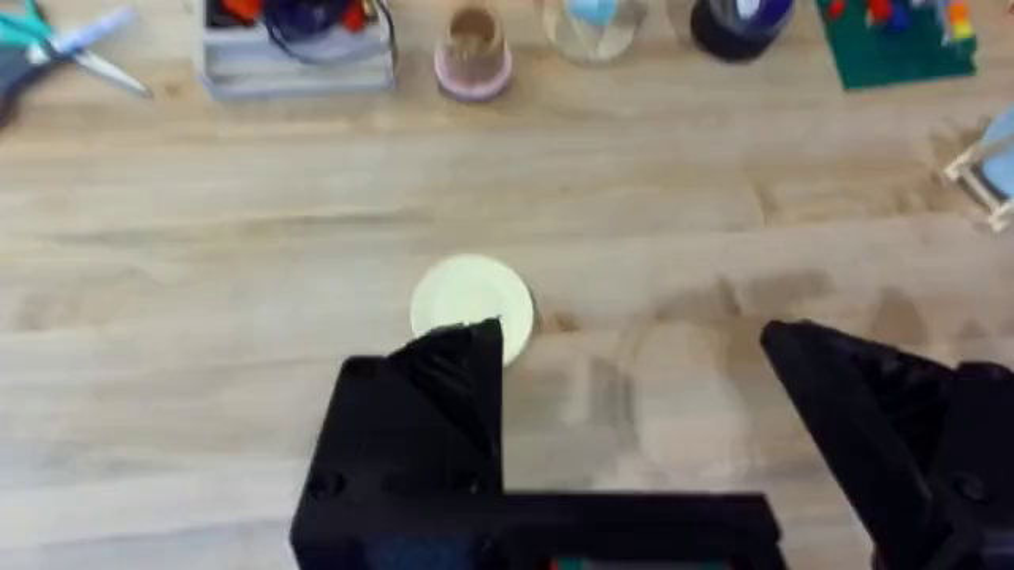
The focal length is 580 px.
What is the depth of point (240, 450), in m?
0.510
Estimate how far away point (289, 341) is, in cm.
53.4
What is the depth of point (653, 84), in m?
0.620
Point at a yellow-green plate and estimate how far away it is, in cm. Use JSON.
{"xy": [472, 298], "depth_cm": 55.1}
